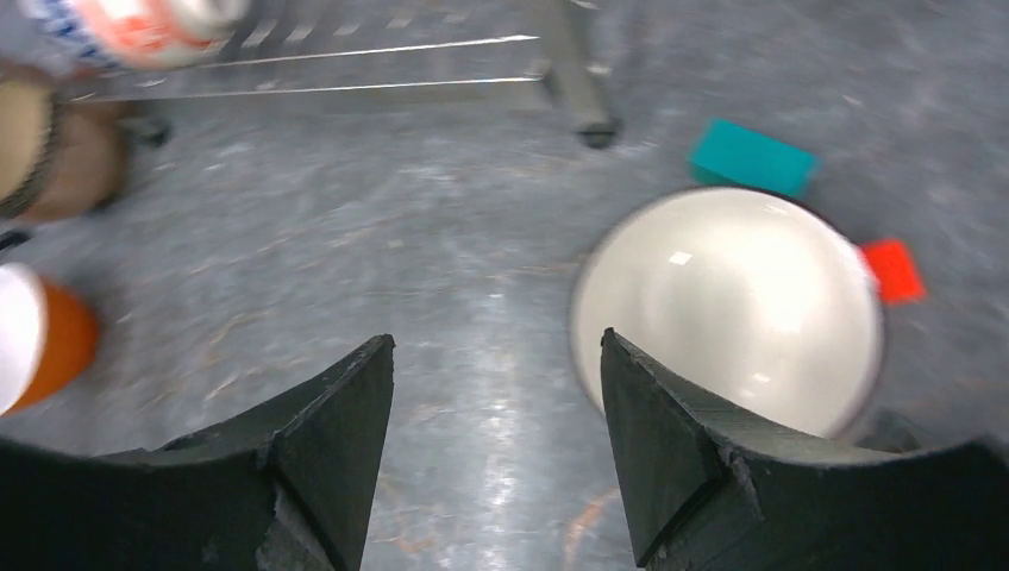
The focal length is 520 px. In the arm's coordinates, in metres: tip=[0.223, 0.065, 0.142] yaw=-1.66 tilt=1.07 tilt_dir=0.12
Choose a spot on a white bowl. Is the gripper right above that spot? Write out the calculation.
White bowl: at (726, 280)
Spot straight below the gripper: (592, 351)
Gap right in the picture ≈ 0.067 m
Gap up in the picture ≈ 0.029 m
Picture right, in the arm's axes = (cos(yaw), sin(yaw)) = (cos(-1.66), sin(-1.66)) = (-0.089, -0.996)
Picture up, in the arm's axes = (-sin(yaw), cos(yaw)) = (0.996, -0.089)
Move = gap right × picture right + gap up × picture up = 0.067 × (-0.089, -0.996) + 0.029 × (0.996, -0.089) = (0.023, -0.069) m
Goal = tip + move = (0.223, 0.065) + (0.023, -0.069) = (0.246, -0.004) m
Length of the move = √(0.023² + (-0.069)²) = 0.073 m
Lined up (within 0.02 m)? 0.073 ≥ 0.02, so no
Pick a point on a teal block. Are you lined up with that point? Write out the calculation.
Teal block: at (737, 159)
Spot straight below the gripper: (592, 351)
Gap right in the picture ≈ 0.075 m
Gap up in the picture ≈ 0.088 m
Picture right, in the arm's axes = (cos(yaw), sin(yaw)) = (cos(-1.66), sin(-1.66)) = (-0.089, -0.996)
Picture up, in the arm's axes = (-sin(yaw), cos(yaw)) = (0.996, -0.089)
Move = gap right × picture right + gap up × picture up = 0.075 × (-0.089, -0.996) + 0.088 × (0.996, -0.089) = (0.081, -0.083) m
Goal = tip + move = (0.223, 0.065) + (0.081, -0.083) = (0.304, -0.018) m
Length of the move = √(0.081² + (-0.083)²) = 0.116 m
Lined up (within 0.02 m)? 0.116 ≥ 0.02, so no
